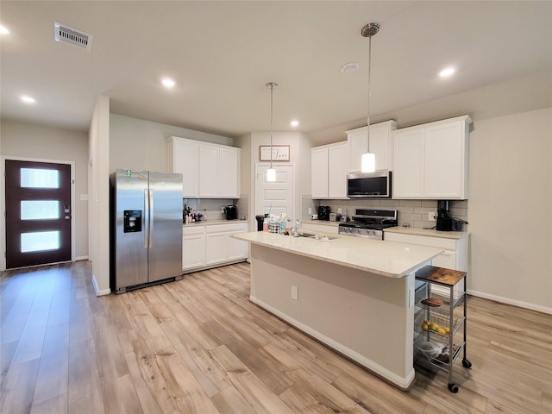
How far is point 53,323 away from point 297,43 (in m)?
3.73

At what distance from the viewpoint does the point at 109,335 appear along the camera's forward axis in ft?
7.78

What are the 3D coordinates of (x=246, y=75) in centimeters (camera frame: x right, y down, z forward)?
(-33, -147, 273)

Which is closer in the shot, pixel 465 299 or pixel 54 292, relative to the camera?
pixel 465 299

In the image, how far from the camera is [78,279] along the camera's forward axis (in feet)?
12.9

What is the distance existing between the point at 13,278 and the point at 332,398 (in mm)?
5200

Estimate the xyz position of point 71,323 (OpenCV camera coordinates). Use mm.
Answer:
(-2181, 1235, 2600)

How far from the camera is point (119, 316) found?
107 inches

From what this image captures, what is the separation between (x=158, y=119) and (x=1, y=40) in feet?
7.08

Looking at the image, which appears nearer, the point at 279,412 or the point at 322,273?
the point at 279,412

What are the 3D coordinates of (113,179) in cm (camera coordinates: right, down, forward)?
(-238, -40, 357)

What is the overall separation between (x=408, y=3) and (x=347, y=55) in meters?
0.66

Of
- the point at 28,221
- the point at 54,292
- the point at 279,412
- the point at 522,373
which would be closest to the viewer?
the point at 279,412

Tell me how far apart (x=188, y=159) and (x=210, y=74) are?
2078 mm

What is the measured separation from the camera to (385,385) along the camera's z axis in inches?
67.9

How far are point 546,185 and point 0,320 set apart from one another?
20.3ft

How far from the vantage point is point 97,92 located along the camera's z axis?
3.14 m

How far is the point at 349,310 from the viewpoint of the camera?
6.61 ft

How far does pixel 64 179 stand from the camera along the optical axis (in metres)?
4.86

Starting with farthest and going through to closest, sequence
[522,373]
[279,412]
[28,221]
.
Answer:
[28,221] > [522,373] > [279,412]

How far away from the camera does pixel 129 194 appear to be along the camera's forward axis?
3428 millimetres

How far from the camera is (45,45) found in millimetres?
2186
